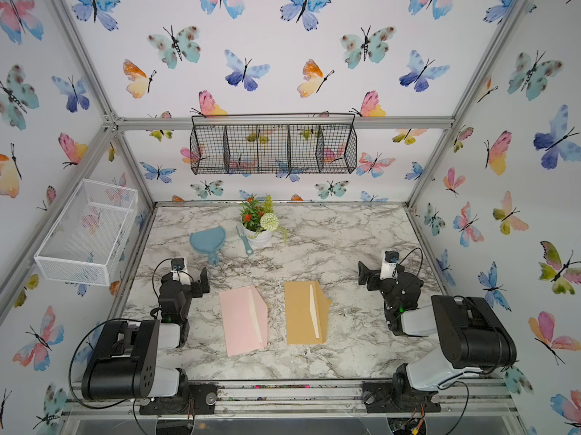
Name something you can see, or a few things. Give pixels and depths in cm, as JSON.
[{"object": "aluminium front rail", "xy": [336, 397], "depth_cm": 76.7}, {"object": "white pot with flowers", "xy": [257, 217], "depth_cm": 98.8}]
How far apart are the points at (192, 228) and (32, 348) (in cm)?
62.5
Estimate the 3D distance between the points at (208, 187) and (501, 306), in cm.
111.3
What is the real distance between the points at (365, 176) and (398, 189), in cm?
17.5
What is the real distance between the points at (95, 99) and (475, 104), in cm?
122.0
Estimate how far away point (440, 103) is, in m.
0.928
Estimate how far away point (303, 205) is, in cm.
125.4
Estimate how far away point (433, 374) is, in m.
0.564
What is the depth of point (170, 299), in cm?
68.3
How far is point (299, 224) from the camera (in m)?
1.166
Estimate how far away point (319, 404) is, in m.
0.749
